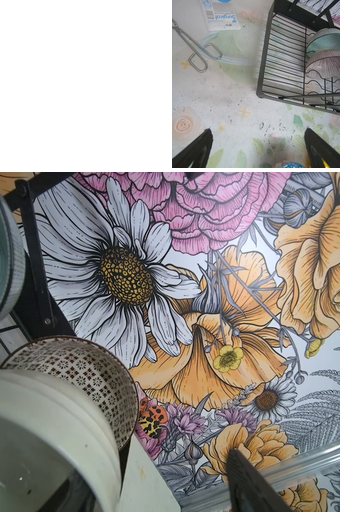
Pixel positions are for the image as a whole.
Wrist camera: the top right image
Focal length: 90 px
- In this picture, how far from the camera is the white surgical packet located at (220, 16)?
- Approx. 278 mm.
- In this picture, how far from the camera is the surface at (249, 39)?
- Approx. 297 mm.
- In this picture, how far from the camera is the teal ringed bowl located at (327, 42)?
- Approx. 310 mm.
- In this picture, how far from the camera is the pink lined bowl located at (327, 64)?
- Approx. 305 mm.
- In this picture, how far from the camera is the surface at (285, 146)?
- Approx. 273 mm.
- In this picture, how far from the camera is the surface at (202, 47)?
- Approx. 255 mm.
